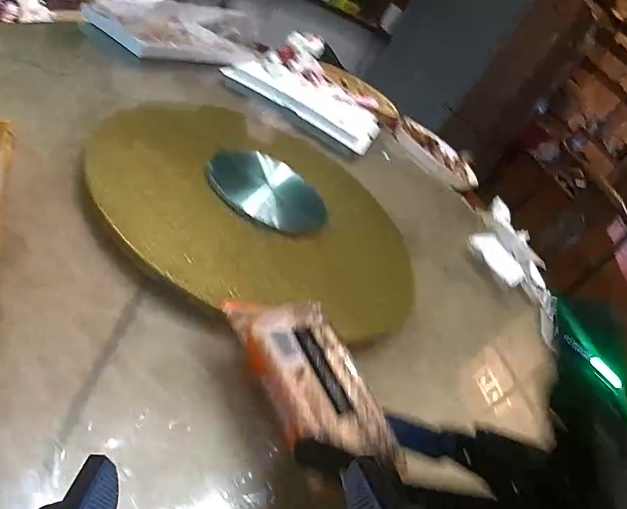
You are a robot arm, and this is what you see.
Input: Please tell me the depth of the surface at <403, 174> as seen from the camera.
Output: It's 27.8 inches away.
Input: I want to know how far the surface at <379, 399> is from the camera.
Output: Depth: 12.6 inches.
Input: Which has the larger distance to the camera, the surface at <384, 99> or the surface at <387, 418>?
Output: the surface at <384, 99>
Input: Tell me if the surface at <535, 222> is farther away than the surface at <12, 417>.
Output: Yes.
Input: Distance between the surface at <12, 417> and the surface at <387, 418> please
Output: Approximately 8.0 inches.
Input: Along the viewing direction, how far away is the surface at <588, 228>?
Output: 53.8 inches, roughly.
